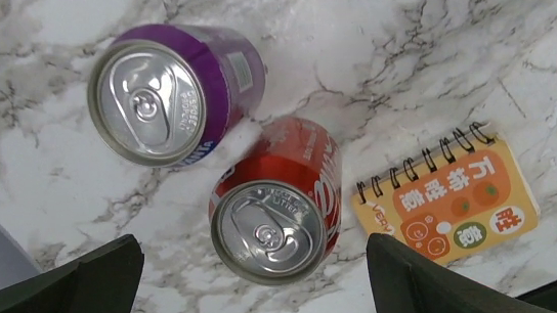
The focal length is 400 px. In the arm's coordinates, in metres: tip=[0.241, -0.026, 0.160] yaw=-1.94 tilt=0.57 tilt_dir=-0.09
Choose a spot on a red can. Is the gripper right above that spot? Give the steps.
Red can: pixel (276, 202)
Where the gripper would land: (267, 213)
Error right in the image ≈ 0.003 m
Error up in the image ≈ 0.006 m
Image right, in the arm's axes = (cos(yaw), sin(yaw)) = (cos(-1.94), sin(-1.94)) = (-0.361, -0.933)
Image up, in the arm's axes = (-sin(yaw), cos(yaw)) = (0.933, -0.361)
Move = error right × image right + error up × image up = 0.003 × (-0.361, -0.933) + 0.006 × (0.933, -0.361) = (0.005, -0.005) m
Target = tip + move = (0.241, -0.026) + (0.005, -0.005) = (0.246, -0.031) m
Length of the move = √(0.005² + (-0.005)²) = 0.007 m
Lined up (within 0.02 m)? 0.007 < 0.02, so yes
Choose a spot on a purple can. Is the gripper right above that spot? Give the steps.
Purple can: pixel (170, 87)
Where the gripper would land: (267, 213)
Error right in the image ≈ -0.040 m
Error up in the image ≈ 0.054 m
Image right, in the arm's axes = (cos(yaw), sin(yaw)) = (cos(-1.94), sin(-1.94)) = (-0.361, -0.933)
Image up, in the arm's axes = (-sin(yaw), cos(yaw)) = (0.933, -0.361)
Move = error right × image right + error up × image up = -0.040 × (-0.361, -0.933) + 0.054 × (0.933, -0.361) = (0.065, 0.018) m
Target = tip + move = (0.241, -0.026) + (0.065, 0.018) = (0.306, -0.008) m
Length of the move = √(0.065² + 0.018²) = 0.067 m
Lined up (within 0.02 m)? 0.067 ≥ 0.02, so no
